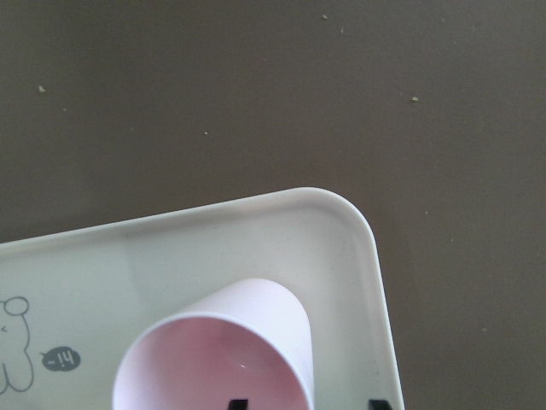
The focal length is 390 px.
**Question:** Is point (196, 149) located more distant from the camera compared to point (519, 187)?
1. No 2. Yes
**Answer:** 2. Yes

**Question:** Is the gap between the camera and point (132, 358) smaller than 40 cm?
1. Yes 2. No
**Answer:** 1. Yes

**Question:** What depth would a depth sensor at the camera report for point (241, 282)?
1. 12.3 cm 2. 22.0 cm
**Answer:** 2. 22.0 cm

